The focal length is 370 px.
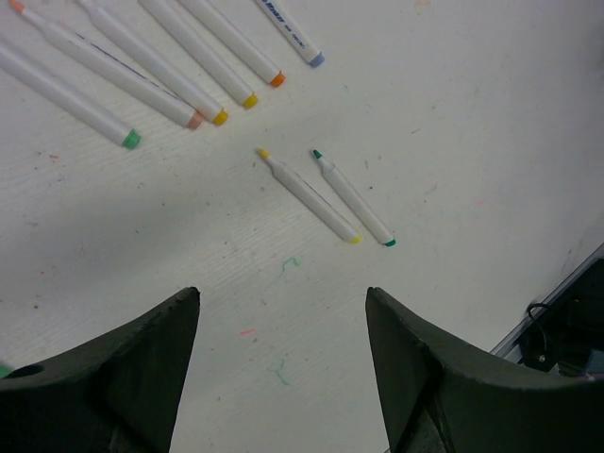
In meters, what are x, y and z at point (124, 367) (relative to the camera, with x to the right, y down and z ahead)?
(-0.041, 0.031, 0.081)

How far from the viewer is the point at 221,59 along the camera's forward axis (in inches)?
9.66

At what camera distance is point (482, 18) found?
361 mm

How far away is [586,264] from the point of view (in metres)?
0.509

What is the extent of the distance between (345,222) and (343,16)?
0.164 m

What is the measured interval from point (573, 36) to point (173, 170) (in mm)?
487

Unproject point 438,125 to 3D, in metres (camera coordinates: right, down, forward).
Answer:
(0.124, -0.099, 0.349)

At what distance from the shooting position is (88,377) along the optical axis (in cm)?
6.7

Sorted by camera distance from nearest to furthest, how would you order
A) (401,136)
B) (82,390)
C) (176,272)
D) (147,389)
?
(82,390) < (147,389) < (176,272) < (401,136)

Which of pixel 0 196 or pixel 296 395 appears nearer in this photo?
pixel 0 196

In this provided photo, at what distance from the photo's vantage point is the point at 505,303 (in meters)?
0.431

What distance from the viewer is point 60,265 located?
220 millimetres

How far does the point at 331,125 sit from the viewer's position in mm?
295

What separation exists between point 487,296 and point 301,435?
0.252m

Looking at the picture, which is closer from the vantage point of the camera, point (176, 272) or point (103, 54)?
point (103, 54)

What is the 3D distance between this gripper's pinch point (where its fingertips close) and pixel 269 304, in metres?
0.145

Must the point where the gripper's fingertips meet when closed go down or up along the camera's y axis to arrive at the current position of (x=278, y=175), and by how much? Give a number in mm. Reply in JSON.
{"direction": "up", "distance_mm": 65}

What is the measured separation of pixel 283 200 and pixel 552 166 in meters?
0.361

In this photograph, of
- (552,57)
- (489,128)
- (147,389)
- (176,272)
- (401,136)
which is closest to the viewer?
(147,389)

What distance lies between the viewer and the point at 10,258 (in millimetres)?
208

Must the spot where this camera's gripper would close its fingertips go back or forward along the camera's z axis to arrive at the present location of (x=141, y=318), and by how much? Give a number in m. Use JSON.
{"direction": "back", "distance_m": 0.044}

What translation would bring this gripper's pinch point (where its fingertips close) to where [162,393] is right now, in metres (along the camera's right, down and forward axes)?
(-0.033, 0.022, -0.044)

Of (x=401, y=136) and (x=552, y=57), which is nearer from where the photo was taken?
(x=401, y=136)

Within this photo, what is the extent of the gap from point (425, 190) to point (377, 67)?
0.394ft

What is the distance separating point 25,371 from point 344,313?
0.270 metres

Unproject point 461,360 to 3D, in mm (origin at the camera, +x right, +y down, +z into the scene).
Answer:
(32, 28, 77)

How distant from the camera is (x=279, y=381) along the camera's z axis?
30.0 cm
